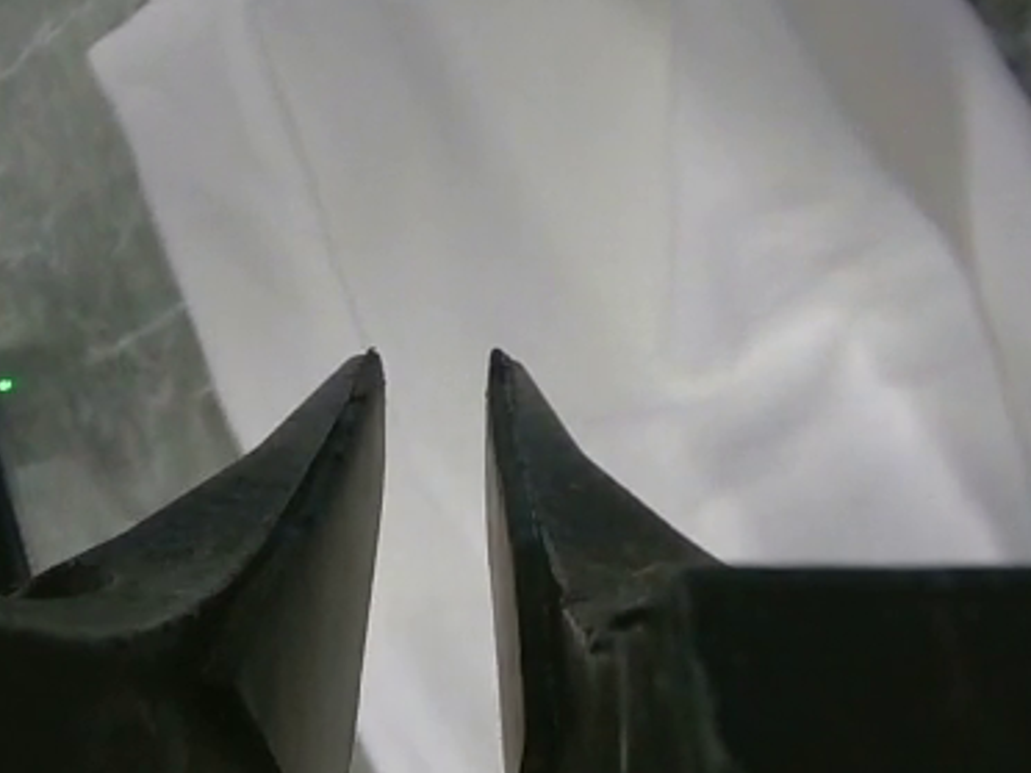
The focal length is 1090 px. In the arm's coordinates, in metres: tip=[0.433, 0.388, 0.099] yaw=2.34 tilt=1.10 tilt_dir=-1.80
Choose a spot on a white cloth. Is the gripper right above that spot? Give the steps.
White cloth: at (580, 81)
Going straight down, the gripper lands at: (747, 339)
Error right in the image ≈ -0.043 m
Error up in the image ≈ 0.051 m
Image right, in the arm's axes = (cos(yaw), sin(yaw)) = (cos(2.34), sin(2.34)) = (-0.696, 0.718)
Image up, in the arm's axes = (-sin(yaw), cos(yaw)) = (-0.718, -0.696)
Move = error right * image right + error up * image up = -0.043 * (-0.696, 0.718) + 0.051 * (-0.718, -0.696) = (-0.007, -0.066) m
Target = tip + move = (0.433, 0.388) + (-0.007, -0.066) = (0.426, 0.322) m
Distance to move = sqrt((-0.007)^2 + (-0.066)^2) = 0.066 m
Lined up (within 0.02 m)? 0.066 >= 0.02, so no
